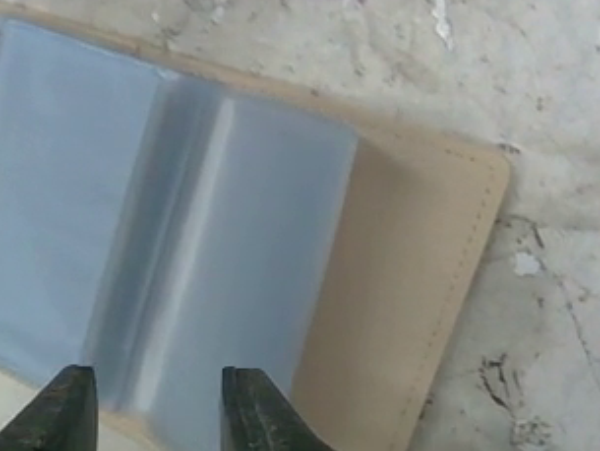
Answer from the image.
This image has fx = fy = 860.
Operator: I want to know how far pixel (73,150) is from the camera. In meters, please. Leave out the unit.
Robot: 0.224
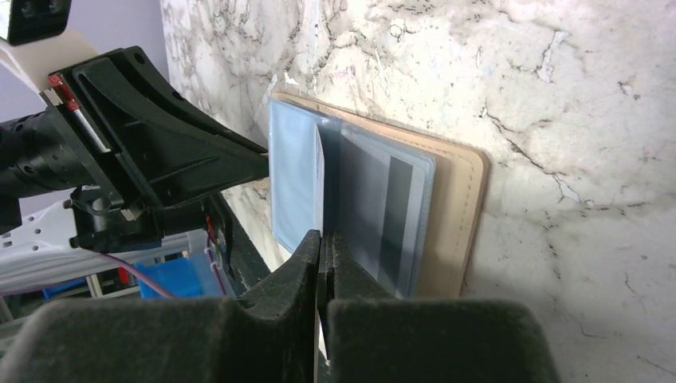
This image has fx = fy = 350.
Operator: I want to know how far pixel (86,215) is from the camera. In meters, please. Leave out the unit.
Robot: 0.389
